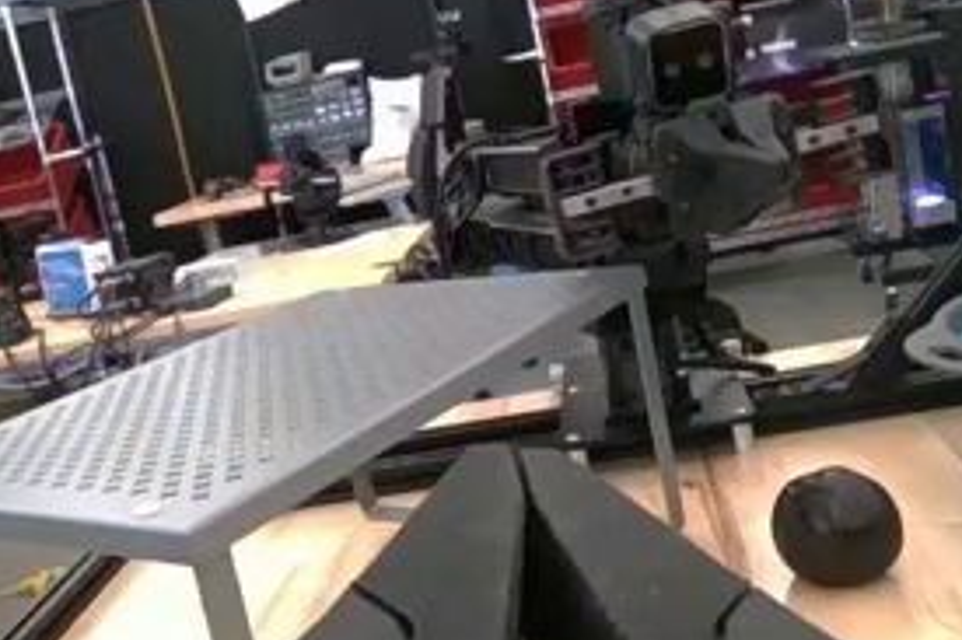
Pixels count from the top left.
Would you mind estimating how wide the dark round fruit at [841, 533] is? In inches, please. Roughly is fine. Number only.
2
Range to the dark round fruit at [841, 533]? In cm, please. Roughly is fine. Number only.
52
